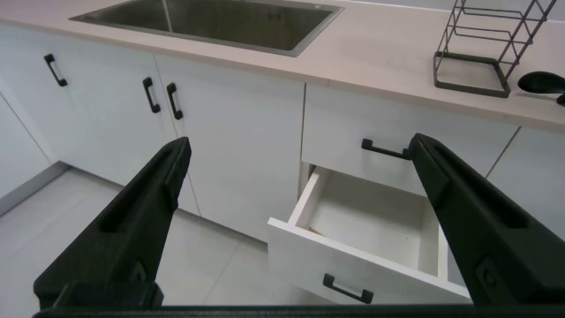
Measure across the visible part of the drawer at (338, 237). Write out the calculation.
Actual span: about 35.2 cm
Edge pixels: (271, 218), (447, 268)
Span in pixels = sqrt((447 - 271)^2 + (268 - 218)^2) = 183 px
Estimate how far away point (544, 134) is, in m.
0.459
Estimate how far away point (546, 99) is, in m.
0.479
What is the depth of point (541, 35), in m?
0.740
